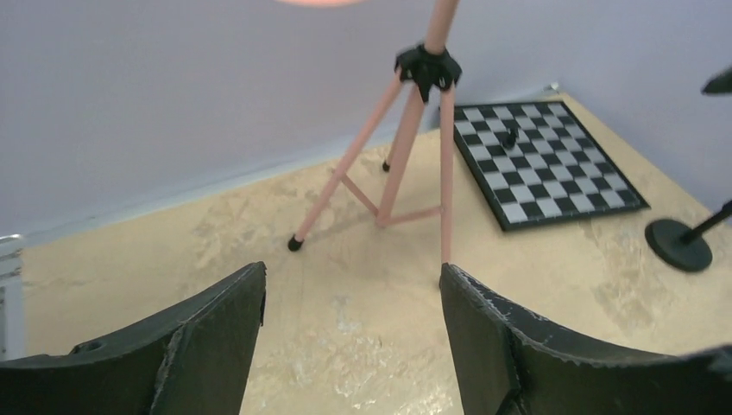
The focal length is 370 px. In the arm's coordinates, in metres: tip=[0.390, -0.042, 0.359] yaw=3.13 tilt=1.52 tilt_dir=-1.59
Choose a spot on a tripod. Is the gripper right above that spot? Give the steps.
Tripod: at (407, 146)
Going straight down, the gripper lands: below the picture
Error right in the picture ~ 0.071 m
Error up in the picture ~ 0.259 m
Picture right, in the arm's axes = (cos(yaw), sin(yaw)) = (cos(3.13), sin(3.13)) = (-1.000, 0.012)
Picture up, in the arm's axes = (-sin(yaw), cos(yaw)) = (-0.012, -1.000)
Move = error right * picture right + error up * picture up = 0.071 * (-1.000, 0.012) + 0.259 * (-0.012, -1.000) = (-0.074, -0.258) m
Target = tip + move = (0.390, -0.042) + (-0.074, -0.258) = (0.316, -0.300) m
Length of the move = sqrt((-0.074)**2 + (-0.258)**2) = 0.268 m
Lined up (within 0.02 m)? 0.268 >= 0.02, so no
